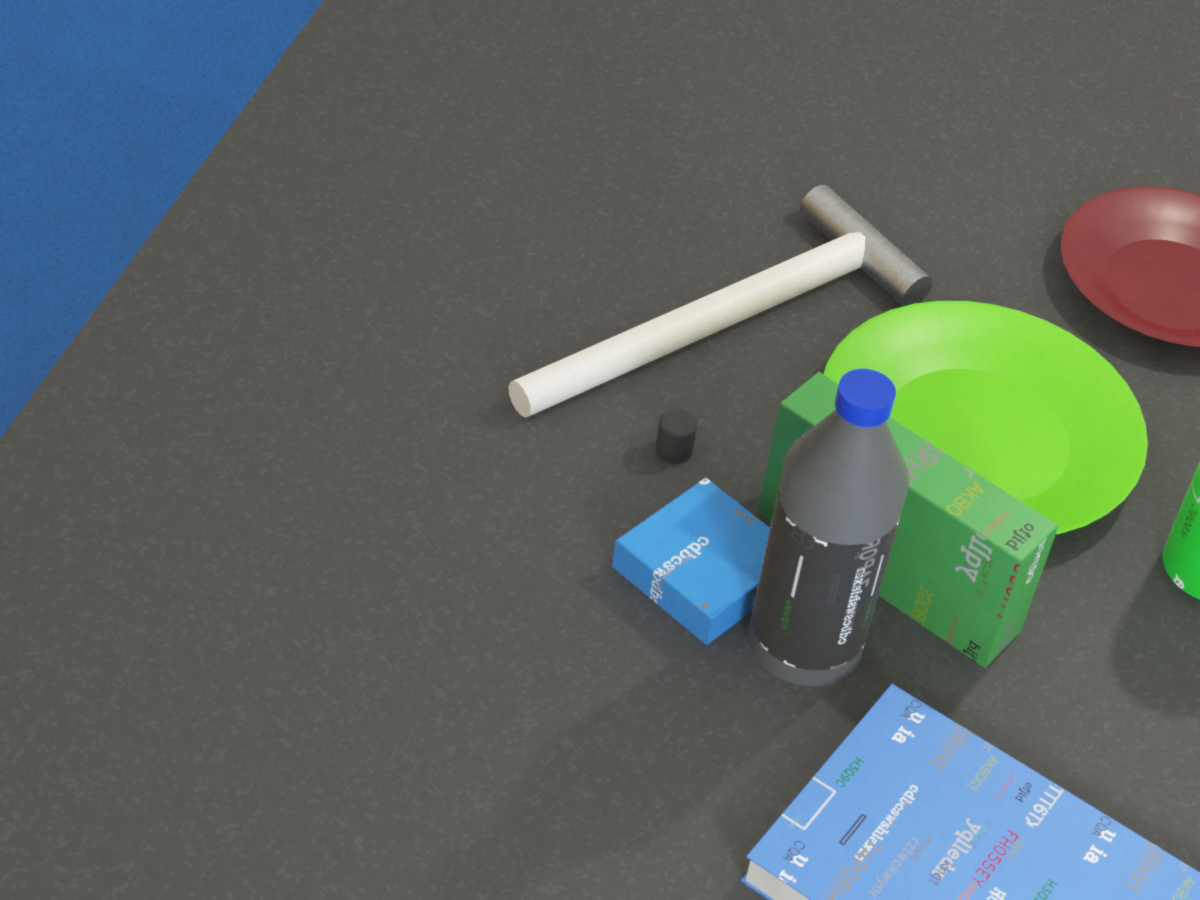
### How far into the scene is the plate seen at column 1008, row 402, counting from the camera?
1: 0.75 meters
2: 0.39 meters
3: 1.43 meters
3

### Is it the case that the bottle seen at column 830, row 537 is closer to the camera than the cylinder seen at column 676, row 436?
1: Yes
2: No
1

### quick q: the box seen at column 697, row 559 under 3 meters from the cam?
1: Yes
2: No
1

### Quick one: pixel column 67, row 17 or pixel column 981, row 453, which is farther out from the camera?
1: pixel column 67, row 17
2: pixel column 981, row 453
1

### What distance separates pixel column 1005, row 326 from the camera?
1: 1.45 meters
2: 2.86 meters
1

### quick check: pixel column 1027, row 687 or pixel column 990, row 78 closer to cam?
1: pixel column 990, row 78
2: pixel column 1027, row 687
2

